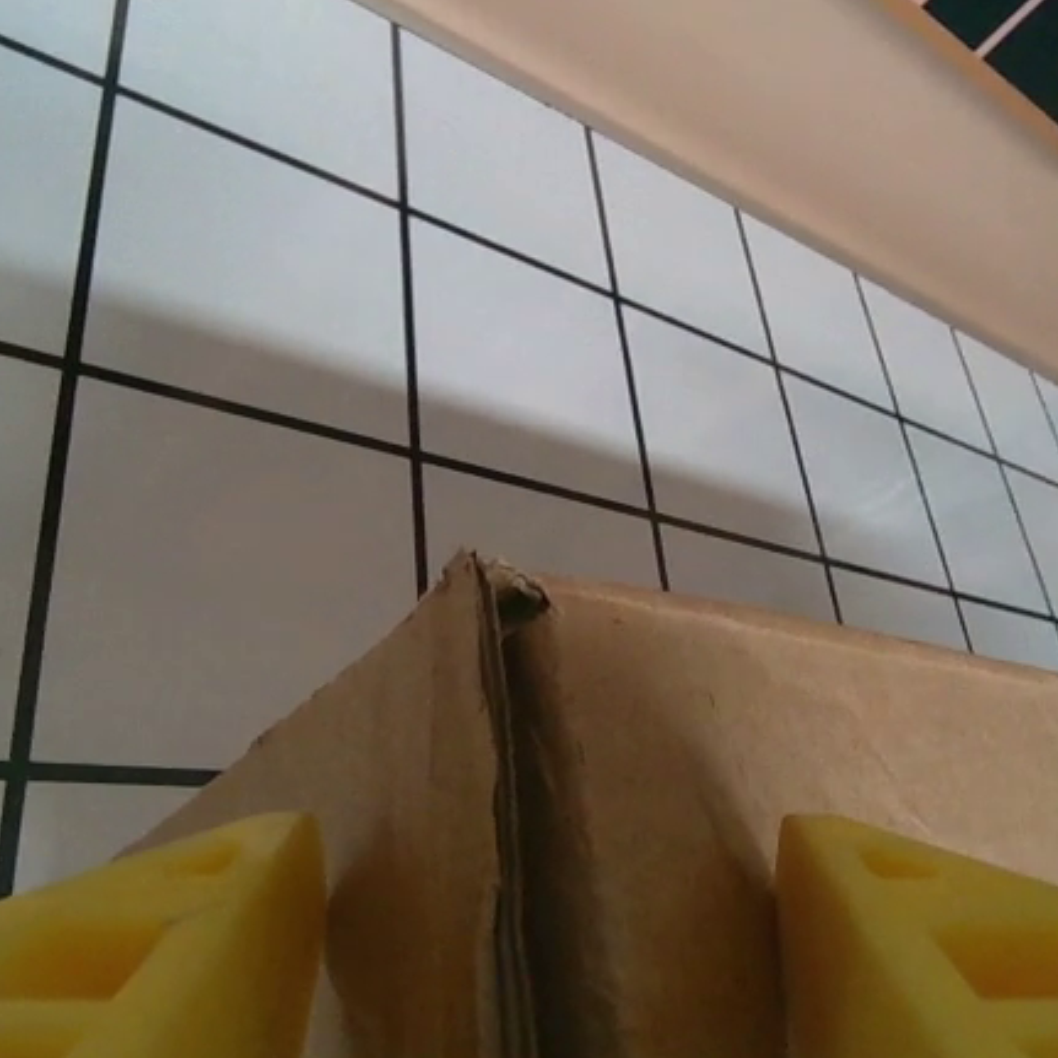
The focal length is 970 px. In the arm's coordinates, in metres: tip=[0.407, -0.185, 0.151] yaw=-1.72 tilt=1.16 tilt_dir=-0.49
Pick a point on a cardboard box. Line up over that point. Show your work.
Cardboard box: pixel (553, 774)
Going straight down, the gripper lands at: (544, 862)
Gap right in the picture ≈ -0.011 m
Gap up in the picture ≈ 0.002 m
Picture right, in the arm's axes = (cos(yaw), sin(yaw)) = (cos(-1.72), sin(-1.72)) = (-0.149, -0.989)
Picture up, in the arm's axes = (-sin(yaw), cos(yaw)) = (0.989, -0.149)
Move = gap right · picture right + gap up · picture up = -0.011 · (-0.149, -0.989) + 0.002 · (0.989, -0.149) = (0.004, 0.011) m
New position = tip + move = (0.407, -0.185) + (0.004, 0.011) = (0.411, -0.174) m
Distance to move = √(0.004² + 0.011²) = 0.012 m
Lined up already (within 0.02 m)? 0.012 < 0.02, so yes
